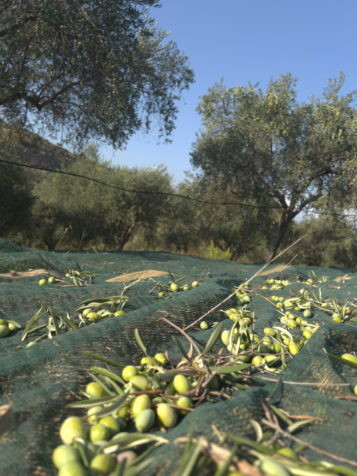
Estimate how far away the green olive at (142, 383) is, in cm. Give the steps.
Edges: (131, 382), (151, 382)
Actual size ≈ 2.1 cm
Apparent size = 151 - 131 = 20 px
Focal length ≈ 360 px
Depth = focal length × actual size / apparent size = 360 × 2.1 / 20 = 37.8 cm
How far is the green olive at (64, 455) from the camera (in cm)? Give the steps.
Edges: (52, 460), (77, 450)
Actual size ≈ 2.2 cm
Apparent size = √((77 - 52)² + (460 - 450)²) = 27 px
Depth = focal length × actual size / apparent size = 360 × 2.2 / 27 = 29.3 cm
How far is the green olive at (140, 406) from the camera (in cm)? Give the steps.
Edges: (131, 410), (150, 398)
Actual size ≈ 2.2 cm
Apparent size = √((150 - 131)² + (410 - 398)²) = 22 px
Depth = focal length × actual size / apparent size = 360 × 2.2 / 22 = 36.0 cm
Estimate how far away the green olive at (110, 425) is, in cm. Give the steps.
Edges: (104, 417), (118, 432)
Actual size ≈ 2.0 cm
Apparent size = √((118 - 104)² + (432 - 417)²) = 21 px
Depth = focal length × actual size / apparent size = 360 × 2.0 / 21 = 34.3 cm
